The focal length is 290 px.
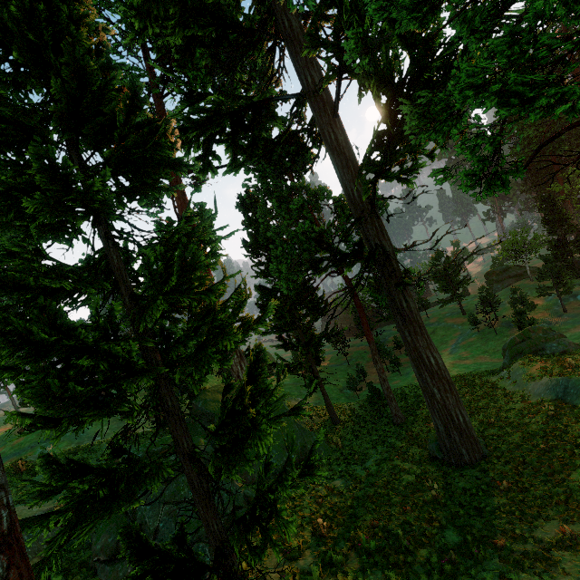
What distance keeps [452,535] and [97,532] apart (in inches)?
520

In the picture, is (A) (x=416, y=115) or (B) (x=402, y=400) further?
(B) (x=402, y=400)

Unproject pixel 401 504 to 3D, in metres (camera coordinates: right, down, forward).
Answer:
(5.02, 9.68, 13.10)

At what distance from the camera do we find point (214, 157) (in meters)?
20.3

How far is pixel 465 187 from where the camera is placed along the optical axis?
7250 millimetres

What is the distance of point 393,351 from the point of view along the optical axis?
183ft

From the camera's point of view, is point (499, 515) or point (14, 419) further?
point (499, 515)

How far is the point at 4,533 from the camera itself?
5.22ft

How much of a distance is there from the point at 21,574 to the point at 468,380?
113 feet

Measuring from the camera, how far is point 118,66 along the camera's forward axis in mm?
5863

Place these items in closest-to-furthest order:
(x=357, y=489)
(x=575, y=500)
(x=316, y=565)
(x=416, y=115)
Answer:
(x=416, y=115) → (x=316, y=565) → (x=575, y=500) → (x=357, y=489)

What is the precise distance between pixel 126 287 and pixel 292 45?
17.6 metres

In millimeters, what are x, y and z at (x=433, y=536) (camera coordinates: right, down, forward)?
(5000, 8595, 10094)

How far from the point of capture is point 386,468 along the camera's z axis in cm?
1684

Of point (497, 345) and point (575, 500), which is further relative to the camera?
point (497, 345)

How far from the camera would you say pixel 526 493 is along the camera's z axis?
39.4 feet

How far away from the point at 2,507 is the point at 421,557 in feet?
39.0

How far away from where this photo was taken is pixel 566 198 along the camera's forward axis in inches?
1933

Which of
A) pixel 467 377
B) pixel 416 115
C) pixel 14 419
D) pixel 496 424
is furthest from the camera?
pixel 467 377

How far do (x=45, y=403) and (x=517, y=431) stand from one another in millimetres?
21629

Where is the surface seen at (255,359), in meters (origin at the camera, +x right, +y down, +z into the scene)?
(-0.85, 1.69, 7.07)

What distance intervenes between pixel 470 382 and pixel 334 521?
22244mm

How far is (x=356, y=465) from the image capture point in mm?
19547
